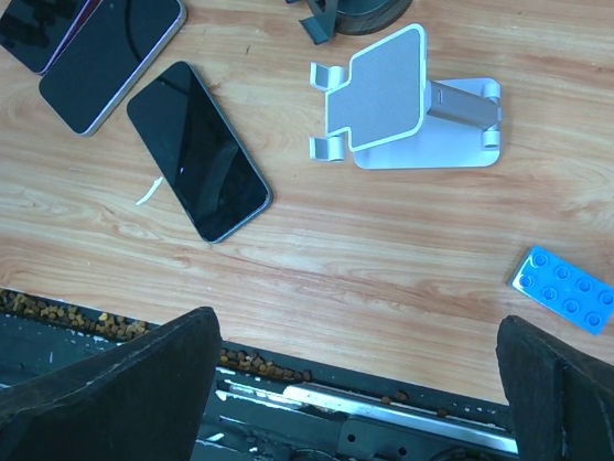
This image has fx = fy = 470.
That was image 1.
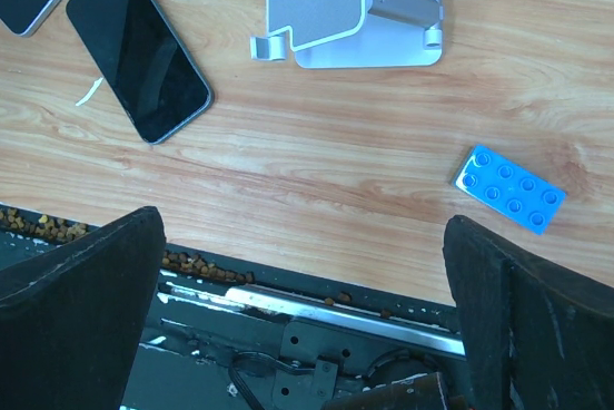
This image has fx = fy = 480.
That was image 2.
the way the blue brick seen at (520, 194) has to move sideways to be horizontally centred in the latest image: left.
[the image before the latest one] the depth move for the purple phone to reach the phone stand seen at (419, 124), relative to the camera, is closer
